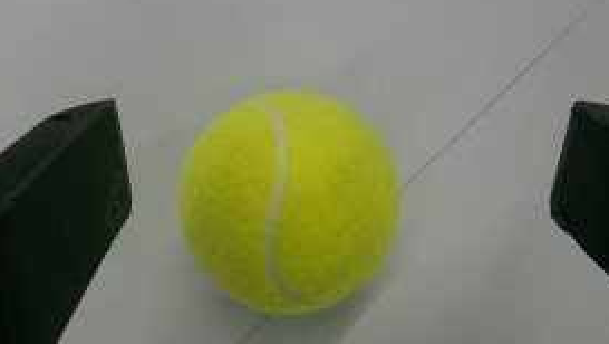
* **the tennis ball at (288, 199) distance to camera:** 12.0 cm
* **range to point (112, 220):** 9.1 cm
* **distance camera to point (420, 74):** 20.6 cm
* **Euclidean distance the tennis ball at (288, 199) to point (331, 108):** 3.1 cm
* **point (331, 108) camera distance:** 13.5 cm
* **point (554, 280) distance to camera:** 18.3 cm
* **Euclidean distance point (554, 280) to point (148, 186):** 15.8 cm
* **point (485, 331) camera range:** 17.5 cm
